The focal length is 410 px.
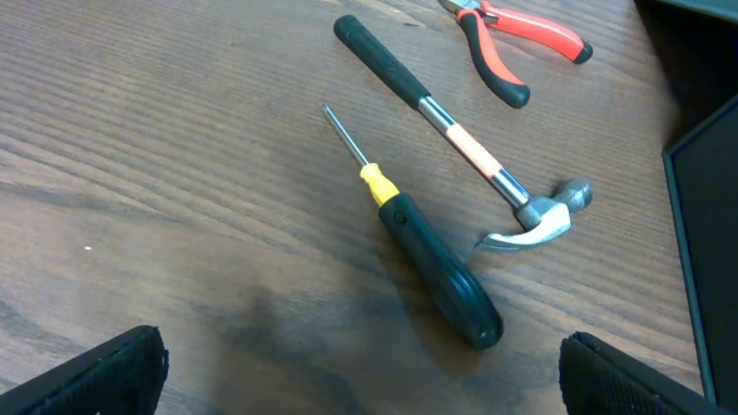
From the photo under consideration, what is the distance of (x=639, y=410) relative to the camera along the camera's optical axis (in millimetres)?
69

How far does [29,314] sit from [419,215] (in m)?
0.170

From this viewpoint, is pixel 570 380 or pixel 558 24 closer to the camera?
pixel 570 380

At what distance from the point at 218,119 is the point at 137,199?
0.059m

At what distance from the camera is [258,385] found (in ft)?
0.529

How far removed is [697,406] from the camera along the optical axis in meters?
0.062

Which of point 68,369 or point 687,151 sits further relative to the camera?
point 687,151

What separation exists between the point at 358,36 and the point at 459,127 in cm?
8.7

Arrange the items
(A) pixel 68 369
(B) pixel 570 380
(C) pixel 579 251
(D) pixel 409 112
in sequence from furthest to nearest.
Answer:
(D) pixel 409 112
(C) pixel 579 251
(B) pixel 570 380
(A) pixel 68 369

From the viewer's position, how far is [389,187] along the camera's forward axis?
0.200 m

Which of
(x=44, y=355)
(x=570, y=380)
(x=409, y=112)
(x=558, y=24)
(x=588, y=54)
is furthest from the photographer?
(x=558, y=24)

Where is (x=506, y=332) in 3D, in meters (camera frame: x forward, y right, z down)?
(0.182, 0.062, 0.056)

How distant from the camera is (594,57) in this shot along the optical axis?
27.9 centimetres

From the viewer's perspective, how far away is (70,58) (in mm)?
230

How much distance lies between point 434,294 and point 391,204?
0.148ft

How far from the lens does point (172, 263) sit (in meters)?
0.181

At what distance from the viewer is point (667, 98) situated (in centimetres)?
26.7

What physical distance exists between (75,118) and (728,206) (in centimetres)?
31.7

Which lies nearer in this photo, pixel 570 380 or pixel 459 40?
pixel 570 380

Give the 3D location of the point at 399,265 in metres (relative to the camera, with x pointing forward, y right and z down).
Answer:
(0.192, 0.014, 0.027)

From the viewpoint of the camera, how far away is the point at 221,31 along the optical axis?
25.2 centimetres

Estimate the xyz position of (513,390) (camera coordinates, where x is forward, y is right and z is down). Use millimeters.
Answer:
(170, 61, 77)

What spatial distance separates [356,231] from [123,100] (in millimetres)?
148
